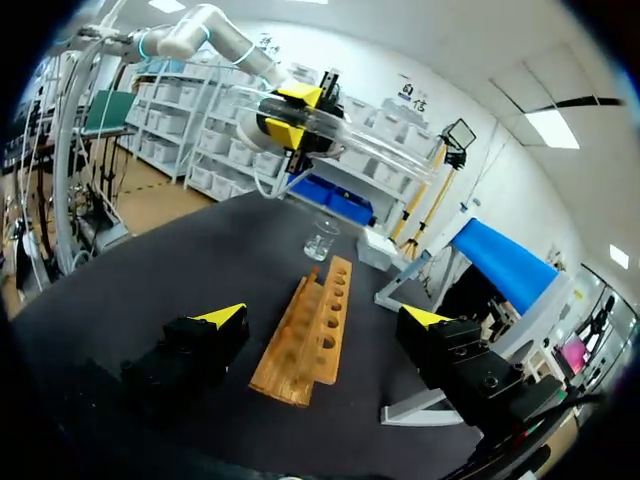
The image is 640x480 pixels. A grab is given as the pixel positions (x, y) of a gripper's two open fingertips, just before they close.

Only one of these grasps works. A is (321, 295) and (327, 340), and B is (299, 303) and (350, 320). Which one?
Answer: B

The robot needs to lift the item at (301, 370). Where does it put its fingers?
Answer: [[301, 296], [350, 322]]

